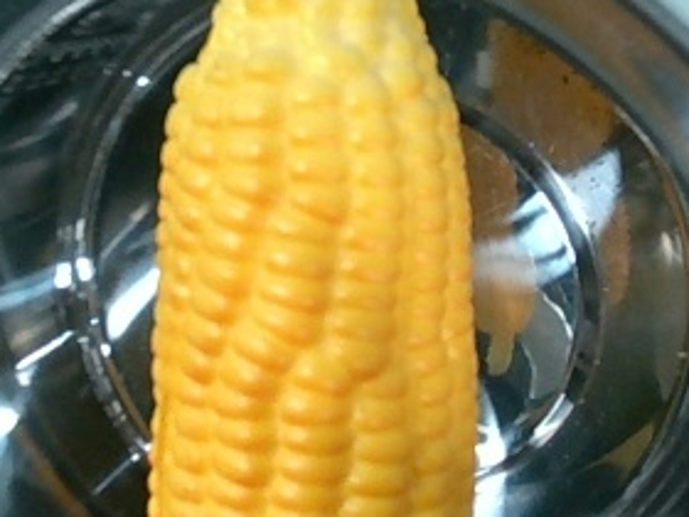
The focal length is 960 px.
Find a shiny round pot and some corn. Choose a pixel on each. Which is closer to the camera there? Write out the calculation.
Shiny round pot: pixel (581, 28), depth ≈ 14.8 cm
Corn: pixel (313, 343), depth ≈ 11.7 cm
Compare the depths: 11.7 < 14.8
Closer to the camera: corn
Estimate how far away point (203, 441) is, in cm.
12.1
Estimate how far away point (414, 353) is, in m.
0.120
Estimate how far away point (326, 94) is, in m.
0.115
